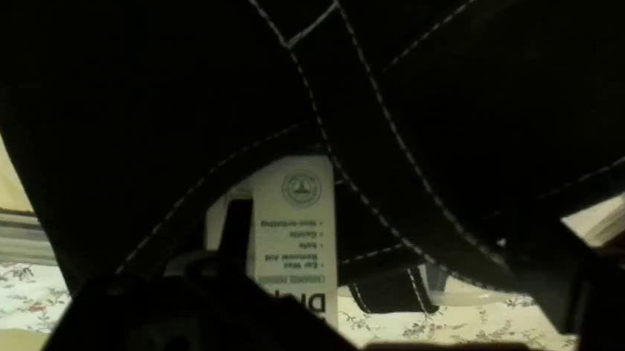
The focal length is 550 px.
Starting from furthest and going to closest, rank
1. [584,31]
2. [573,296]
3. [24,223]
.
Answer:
1. [24,223]
2. [584,31]
3. [573,296]

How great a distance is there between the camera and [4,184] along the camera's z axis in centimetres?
53.6

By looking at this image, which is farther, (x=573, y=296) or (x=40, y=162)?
(x=40, y=162)

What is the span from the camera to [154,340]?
0.111 m

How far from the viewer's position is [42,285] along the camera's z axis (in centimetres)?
69.7

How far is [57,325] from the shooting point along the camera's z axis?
9.8 cm

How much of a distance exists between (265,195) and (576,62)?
0.099 m

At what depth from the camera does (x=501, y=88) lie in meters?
0.165

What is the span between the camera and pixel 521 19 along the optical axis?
160 mm

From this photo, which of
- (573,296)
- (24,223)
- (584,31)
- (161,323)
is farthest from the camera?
(24,223)

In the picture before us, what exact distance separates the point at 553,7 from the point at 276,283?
112 millimetres

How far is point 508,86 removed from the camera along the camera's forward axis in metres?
0.165

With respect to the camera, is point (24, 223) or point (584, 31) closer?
point (584, 31)

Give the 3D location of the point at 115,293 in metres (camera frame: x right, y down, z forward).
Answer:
(-0.039, 0.023, 0.106)

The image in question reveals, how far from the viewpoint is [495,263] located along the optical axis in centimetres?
15.7

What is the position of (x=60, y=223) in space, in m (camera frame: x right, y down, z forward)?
(-0.081, 0.015, 0.173)

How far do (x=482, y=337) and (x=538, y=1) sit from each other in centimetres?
89.5

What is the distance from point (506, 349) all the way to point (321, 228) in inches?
2.84

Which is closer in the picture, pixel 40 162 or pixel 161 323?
pixel 161 323

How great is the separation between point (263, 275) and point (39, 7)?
4.80 inches

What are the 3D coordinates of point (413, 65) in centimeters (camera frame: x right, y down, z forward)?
(3.0, -3.3, 16.5)

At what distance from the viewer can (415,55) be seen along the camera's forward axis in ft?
0.538

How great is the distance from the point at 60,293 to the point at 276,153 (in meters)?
0.665
